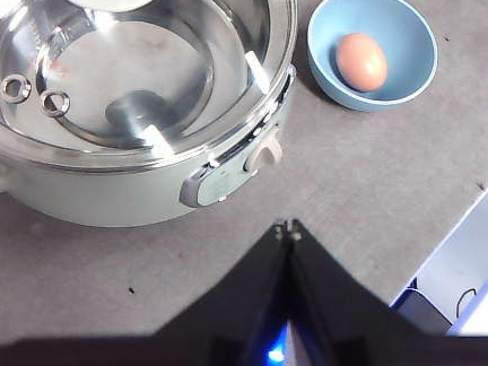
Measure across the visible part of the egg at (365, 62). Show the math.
Actual size ≈ 4.6 cm
Edge pixels: (337, 62), (386, 62)
Size in the image = 386 - 337 = 49 px
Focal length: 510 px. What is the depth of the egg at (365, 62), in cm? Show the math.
Distance from the camera = focal length × actual size / size in the image = 510 × 4.6 / 49 = 47.9 cm
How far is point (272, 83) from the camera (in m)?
0.334
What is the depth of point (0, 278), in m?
0.383
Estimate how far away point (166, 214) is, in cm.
37.2
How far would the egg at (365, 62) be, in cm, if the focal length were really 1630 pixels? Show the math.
Distance from the camera = focal length × actual size / size in the image = 1630 × 4.6 / 49 = 153.0 cm
